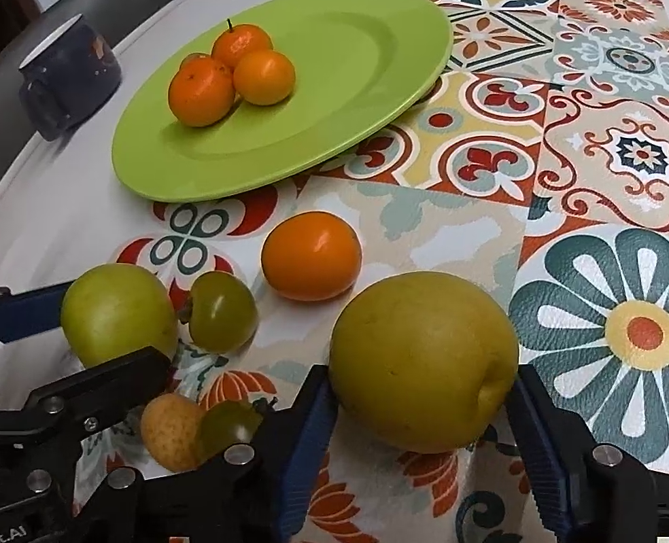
- measured depth of point (545,465): 7.3 cm
- Distance (point (158,143), point (103,208)): 5.6 cm
- distance from camera to point (207,182): 18.2 cm
- point (103,208) depth: 23.7 cm
- camera-to-point (158,143) distance: 23.0 cm
